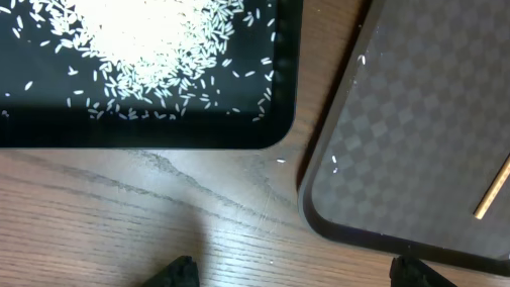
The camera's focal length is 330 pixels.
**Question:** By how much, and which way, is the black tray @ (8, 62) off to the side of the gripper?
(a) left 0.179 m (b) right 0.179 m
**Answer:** (a) left 0.179 m

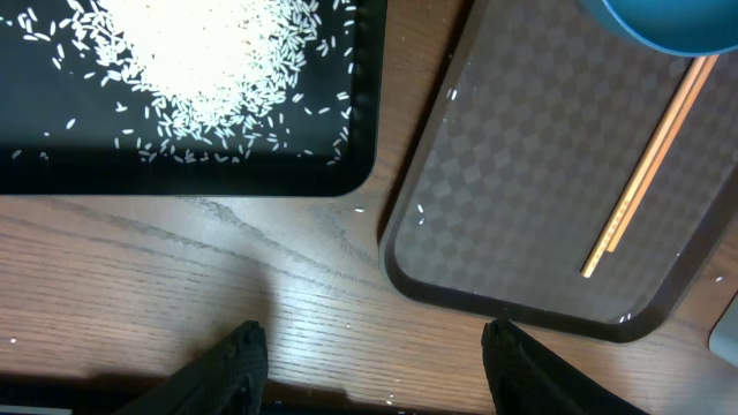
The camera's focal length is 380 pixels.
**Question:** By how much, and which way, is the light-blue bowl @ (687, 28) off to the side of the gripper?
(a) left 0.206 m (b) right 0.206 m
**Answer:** (b) right 0.206 m

